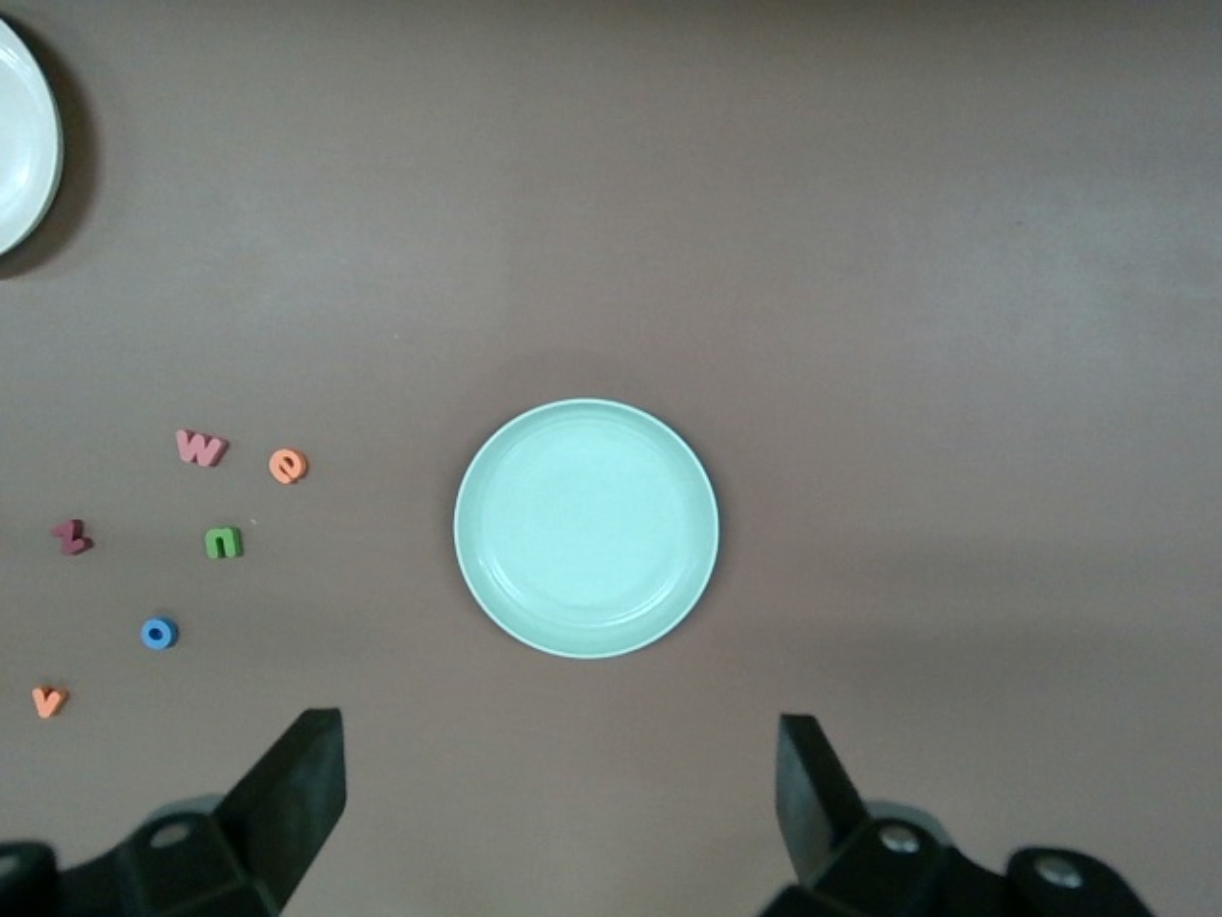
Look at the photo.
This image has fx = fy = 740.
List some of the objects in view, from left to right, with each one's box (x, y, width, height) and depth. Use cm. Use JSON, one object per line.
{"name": "pink letter w", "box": [176, 430, 51, 36], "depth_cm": 57.6}
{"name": "green letter n", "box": [204, 527, 38, 33], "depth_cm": 58.7}
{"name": "turquoise plate", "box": [454, 399, 264, 260], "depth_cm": 57.2}

